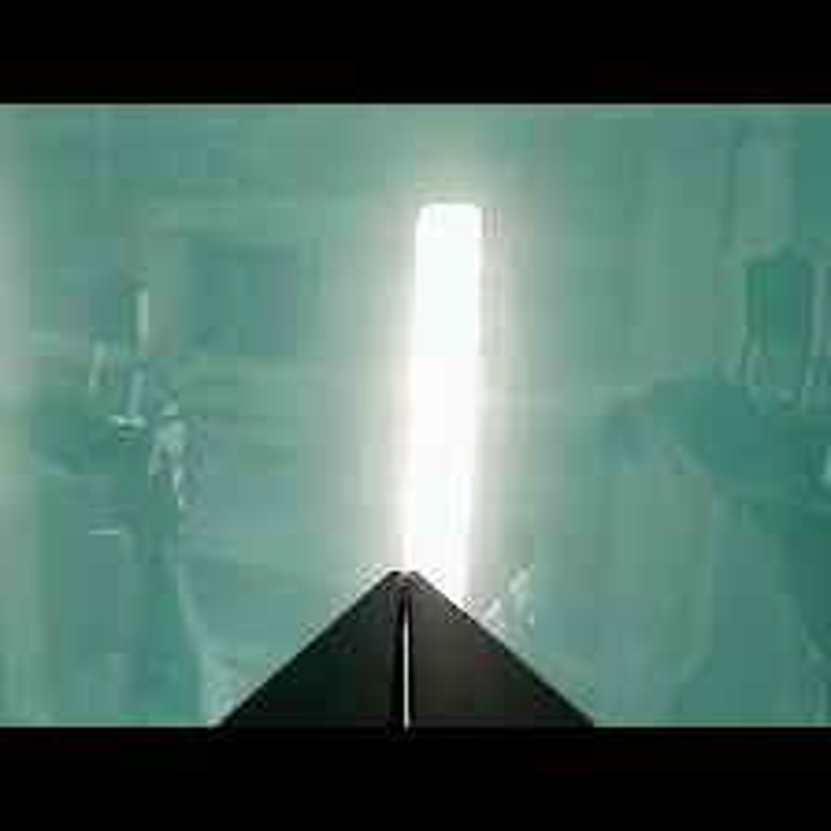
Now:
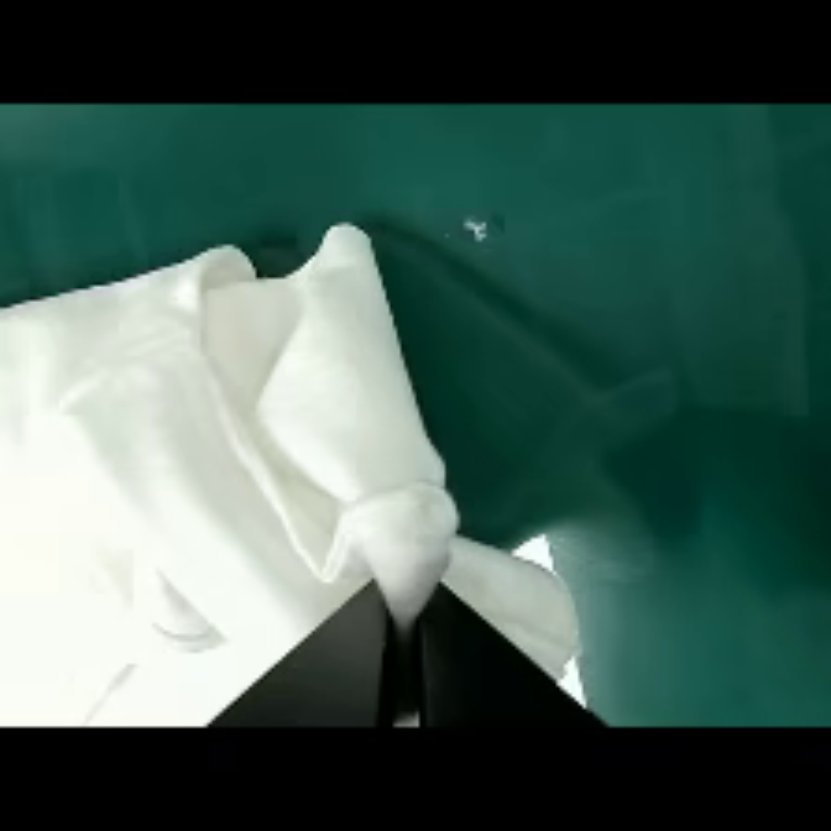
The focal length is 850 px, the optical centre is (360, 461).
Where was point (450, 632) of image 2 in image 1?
on the gripper
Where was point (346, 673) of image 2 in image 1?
on the gripper
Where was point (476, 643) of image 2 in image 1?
on the gripper
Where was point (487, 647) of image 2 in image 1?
on the gripper
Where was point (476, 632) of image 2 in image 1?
on the gripper
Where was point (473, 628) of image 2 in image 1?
on the gripper
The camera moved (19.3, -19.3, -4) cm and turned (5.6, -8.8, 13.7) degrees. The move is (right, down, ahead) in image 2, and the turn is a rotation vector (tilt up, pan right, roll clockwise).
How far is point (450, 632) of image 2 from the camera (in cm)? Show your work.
In image 1: it moves with the camera, so can't triangulate
Estimated depth ≈ 13.4 cm
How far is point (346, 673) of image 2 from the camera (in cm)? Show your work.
In image 1: it moves with the camera, so can't triangulate
Estimated depth ≈ 11.9 cm
